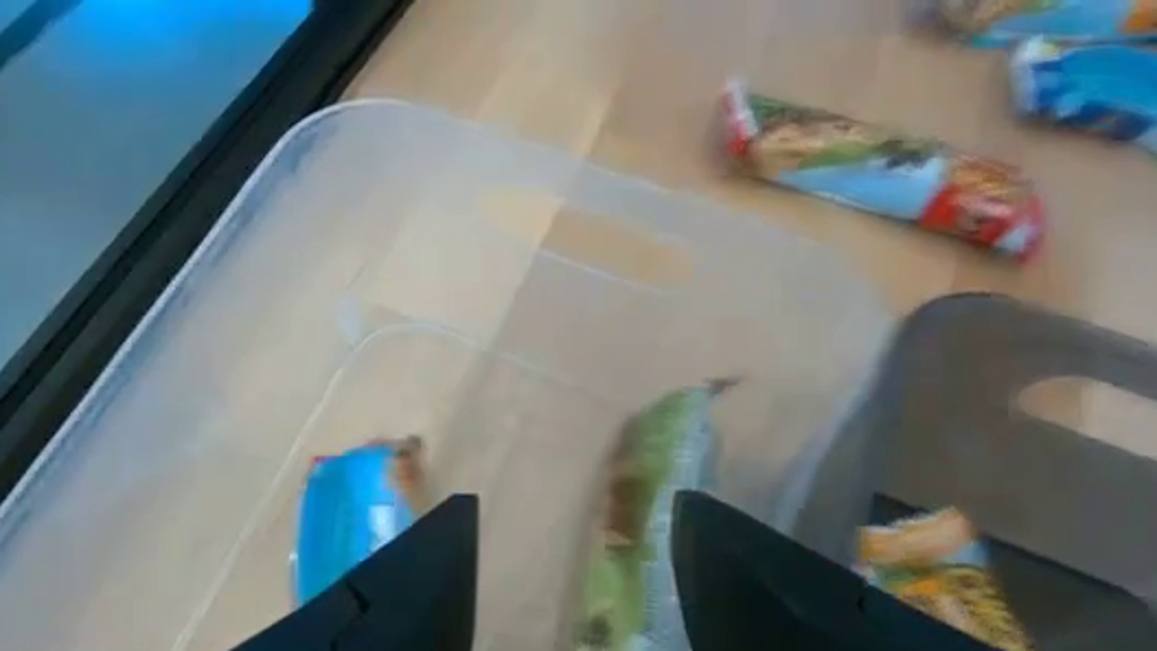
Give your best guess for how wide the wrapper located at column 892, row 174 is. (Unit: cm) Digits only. 3.0
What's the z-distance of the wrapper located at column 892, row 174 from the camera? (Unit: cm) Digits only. 25.6
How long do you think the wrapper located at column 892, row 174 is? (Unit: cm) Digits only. 11.8
